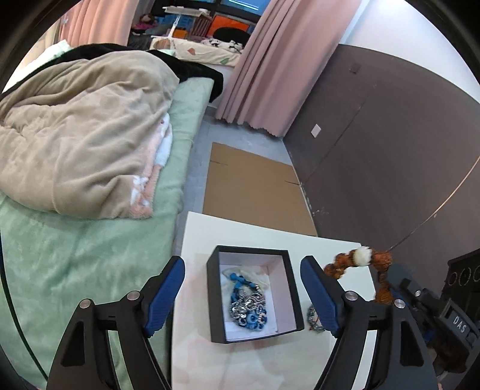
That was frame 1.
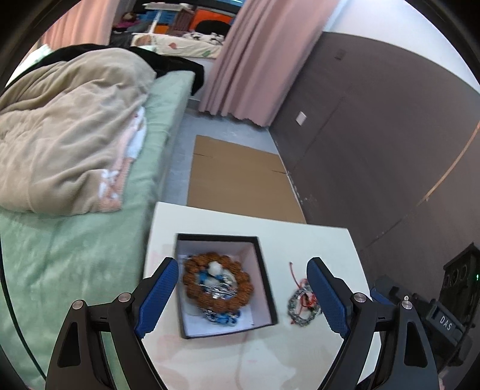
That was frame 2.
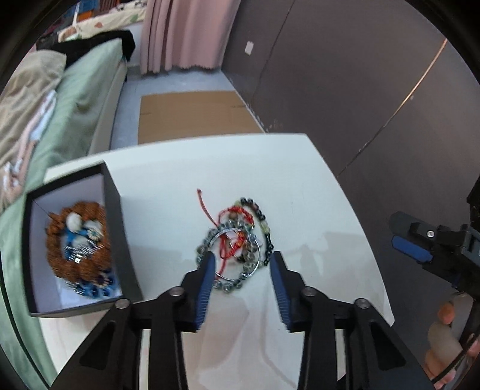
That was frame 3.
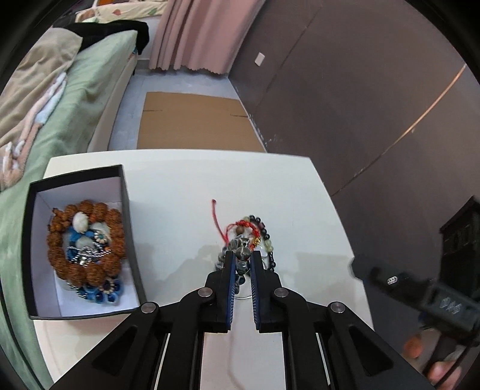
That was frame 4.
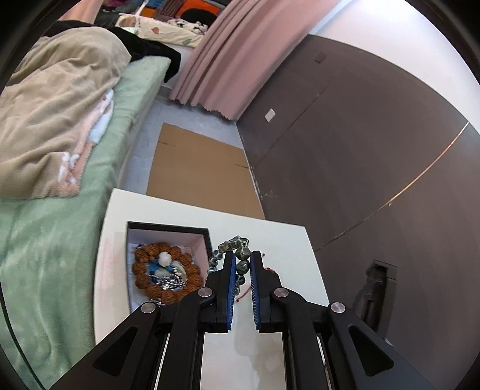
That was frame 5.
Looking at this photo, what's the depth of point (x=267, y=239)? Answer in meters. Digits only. 0.370
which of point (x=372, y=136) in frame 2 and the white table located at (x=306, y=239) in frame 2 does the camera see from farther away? point (x=372, y=136) in frame 2
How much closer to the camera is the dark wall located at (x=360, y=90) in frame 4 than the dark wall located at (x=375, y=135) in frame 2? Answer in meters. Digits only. 0.190
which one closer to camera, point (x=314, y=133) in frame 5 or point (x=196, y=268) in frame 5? point (x=196, y=268) in frame 5
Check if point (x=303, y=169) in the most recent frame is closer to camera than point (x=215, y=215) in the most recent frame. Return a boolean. false
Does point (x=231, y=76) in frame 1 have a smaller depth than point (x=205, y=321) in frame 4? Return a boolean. false
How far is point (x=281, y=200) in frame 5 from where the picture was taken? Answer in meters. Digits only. 1.039
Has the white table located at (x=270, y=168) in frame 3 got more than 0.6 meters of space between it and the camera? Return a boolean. false
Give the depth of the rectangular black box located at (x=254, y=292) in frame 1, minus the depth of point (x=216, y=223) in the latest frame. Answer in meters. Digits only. -0.086
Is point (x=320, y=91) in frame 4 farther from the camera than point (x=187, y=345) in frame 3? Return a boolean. true
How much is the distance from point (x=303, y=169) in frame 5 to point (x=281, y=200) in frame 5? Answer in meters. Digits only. 0.220
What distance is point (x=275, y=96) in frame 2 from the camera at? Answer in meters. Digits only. 1.344
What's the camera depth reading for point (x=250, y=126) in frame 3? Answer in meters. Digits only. 0.995
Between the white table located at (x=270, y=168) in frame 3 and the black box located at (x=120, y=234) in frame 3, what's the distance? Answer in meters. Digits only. 0.198
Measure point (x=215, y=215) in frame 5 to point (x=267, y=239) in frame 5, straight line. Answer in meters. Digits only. 0.117
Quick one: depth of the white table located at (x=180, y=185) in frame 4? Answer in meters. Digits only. 0.207
